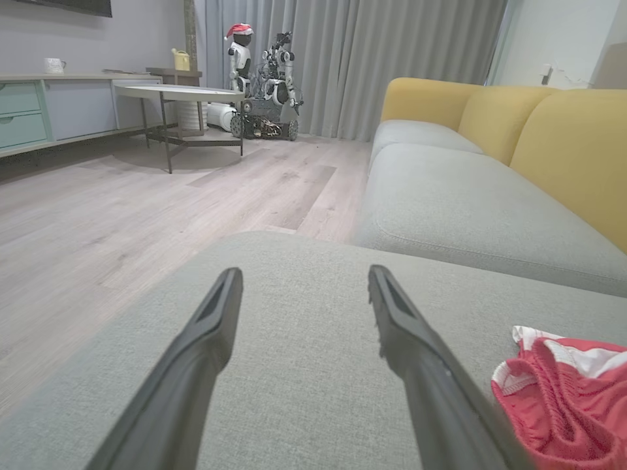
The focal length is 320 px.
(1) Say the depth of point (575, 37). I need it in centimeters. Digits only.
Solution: 169.6
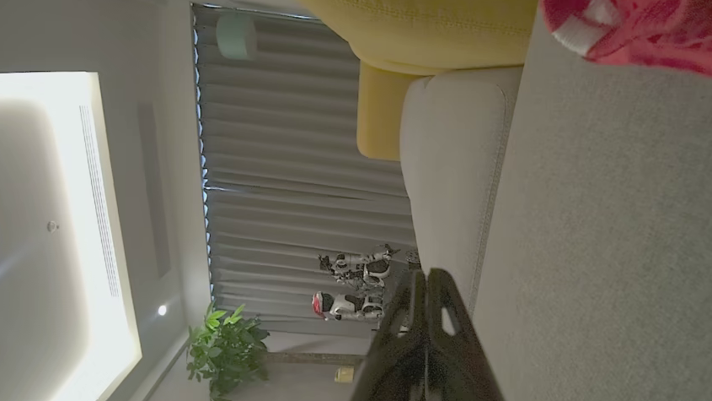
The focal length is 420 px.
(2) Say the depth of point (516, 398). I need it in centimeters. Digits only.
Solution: 27.9
